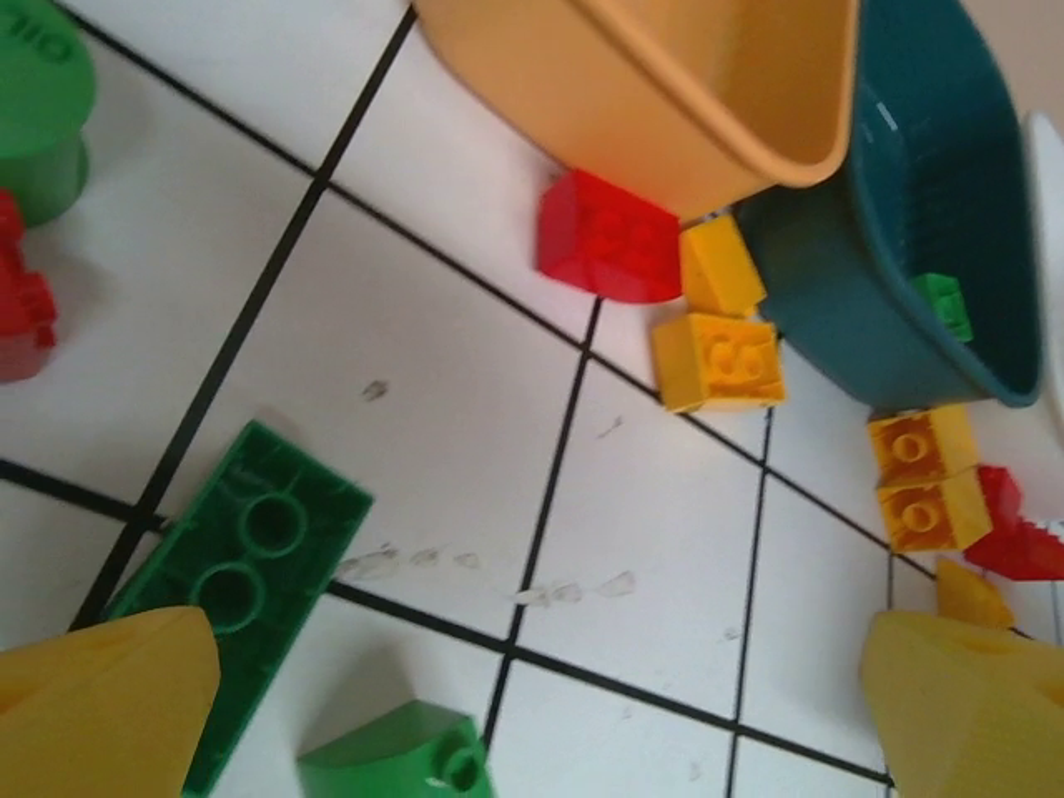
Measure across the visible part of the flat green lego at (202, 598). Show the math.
Physical size ~ 3.2 cm
Endpoints: (142, 565), (290, 647)
Apparent size = sqrt((290 - 142)**2 + (647 - 565)**2) = 169 px
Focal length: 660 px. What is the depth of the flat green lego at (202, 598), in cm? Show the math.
Distance from the camera = focal length * physical size / apparent size = 660 * 3.2 / 169 = 12.5 cm
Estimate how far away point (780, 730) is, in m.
0.24
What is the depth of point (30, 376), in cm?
13.2
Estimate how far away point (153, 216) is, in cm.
15.4
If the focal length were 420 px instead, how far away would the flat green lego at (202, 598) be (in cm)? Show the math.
Distance from the camera = focal length * physical size / apparent size = 420 * 3.2 / 169 = 8.0 cm
